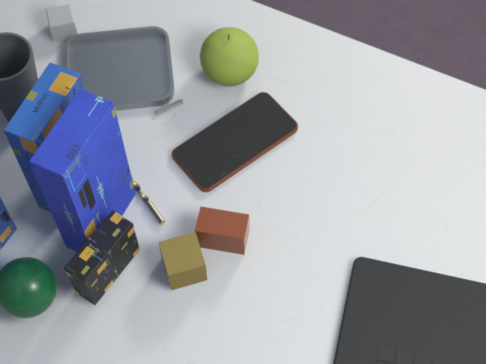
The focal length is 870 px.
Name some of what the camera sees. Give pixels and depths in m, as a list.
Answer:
- tray (124,65): 1.127 m

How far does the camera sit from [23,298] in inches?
35.86

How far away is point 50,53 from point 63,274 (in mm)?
319

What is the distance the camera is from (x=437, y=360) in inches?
36.25

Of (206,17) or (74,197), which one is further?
(206,17)

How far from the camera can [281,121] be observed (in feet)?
3.532

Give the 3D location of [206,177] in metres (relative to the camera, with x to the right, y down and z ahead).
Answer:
(-0.043, -0.005, 1.038)

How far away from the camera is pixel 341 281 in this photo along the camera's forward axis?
0.980 metres

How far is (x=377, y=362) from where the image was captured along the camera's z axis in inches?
36.28

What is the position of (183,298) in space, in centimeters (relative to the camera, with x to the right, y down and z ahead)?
(-6.7, 13.1, 97.1)

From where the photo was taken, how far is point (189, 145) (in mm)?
1060

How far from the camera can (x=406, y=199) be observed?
1031mm

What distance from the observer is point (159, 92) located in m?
1.105

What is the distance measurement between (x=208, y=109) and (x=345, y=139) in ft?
0.577

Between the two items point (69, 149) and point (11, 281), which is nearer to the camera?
point (69, 149)

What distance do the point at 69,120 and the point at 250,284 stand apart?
0.921 ft

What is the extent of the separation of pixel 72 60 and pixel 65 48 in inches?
0.71

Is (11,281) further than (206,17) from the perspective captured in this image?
No
